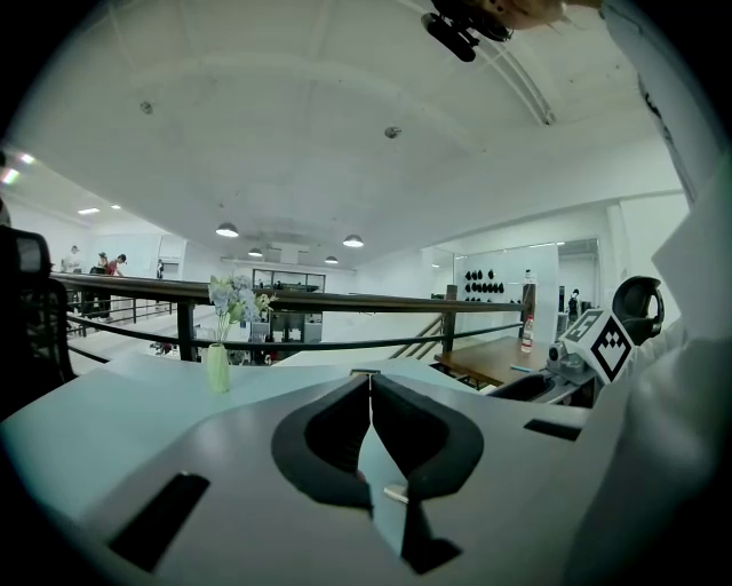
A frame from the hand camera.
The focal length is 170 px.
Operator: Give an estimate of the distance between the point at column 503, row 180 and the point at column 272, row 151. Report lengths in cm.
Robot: About 349.2 centimetres, straight-line.
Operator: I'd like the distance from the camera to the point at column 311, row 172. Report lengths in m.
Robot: 2.672 metres.
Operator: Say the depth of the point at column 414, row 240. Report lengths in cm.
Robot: Its depth is about 357.0 centimetres.
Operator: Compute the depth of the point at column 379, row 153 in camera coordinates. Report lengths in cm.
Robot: I'd estimate 237.7 centimetres.
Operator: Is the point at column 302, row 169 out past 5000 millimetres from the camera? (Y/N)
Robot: N
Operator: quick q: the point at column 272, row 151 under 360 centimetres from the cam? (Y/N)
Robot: Y
